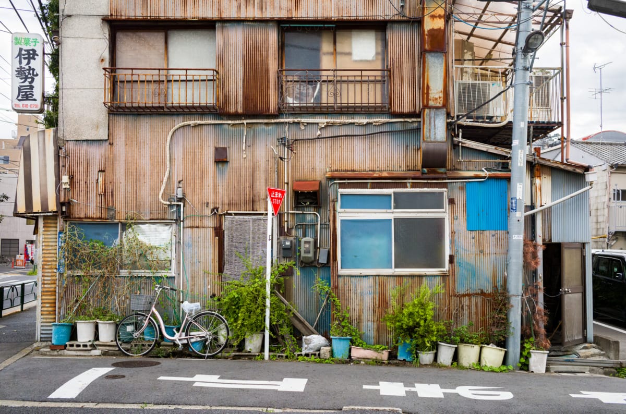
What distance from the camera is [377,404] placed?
6.90 meters

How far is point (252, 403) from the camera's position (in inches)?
271

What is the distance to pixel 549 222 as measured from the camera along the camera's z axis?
10.3m

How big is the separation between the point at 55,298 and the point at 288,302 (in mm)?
5273

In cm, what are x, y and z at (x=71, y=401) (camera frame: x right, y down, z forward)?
(-350, 282, 691)

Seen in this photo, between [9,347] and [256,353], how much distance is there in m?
5.73

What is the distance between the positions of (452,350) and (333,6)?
782 centimetres

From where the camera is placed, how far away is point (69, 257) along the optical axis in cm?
1054

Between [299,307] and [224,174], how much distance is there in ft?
11.1

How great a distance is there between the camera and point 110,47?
433 inches

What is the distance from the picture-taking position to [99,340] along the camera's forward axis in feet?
33.4

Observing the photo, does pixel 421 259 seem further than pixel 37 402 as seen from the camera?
Yes

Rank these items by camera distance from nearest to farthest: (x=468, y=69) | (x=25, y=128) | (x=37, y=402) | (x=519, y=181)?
1. (x=37, y=402)
2. (x=519, y=181)
3. (x=468, y=69)
4. (x=25, y=128)

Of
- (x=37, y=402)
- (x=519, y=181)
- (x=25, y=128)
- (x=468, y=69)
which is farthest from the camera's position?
(x=25, y=128)

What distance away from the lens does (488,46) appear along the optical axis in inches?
502

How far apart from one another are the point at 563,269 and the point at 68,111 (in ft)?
38.1

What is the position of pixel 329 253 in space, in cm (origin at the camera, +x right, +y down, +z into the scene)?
(36, 101, 1040)

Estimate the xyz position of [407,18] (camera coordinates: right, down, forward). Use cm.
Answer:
(211, -423, 1070)

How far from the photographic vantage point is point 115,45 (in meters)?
11.2

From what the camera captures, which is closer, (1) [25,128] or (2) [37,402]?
(2) [37,402]

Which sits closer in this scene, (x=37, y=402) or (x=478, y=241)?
(x=37, y=402)

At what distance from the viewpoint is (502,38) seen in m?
12.1

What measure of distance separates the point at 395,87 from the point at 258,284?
5.29 m
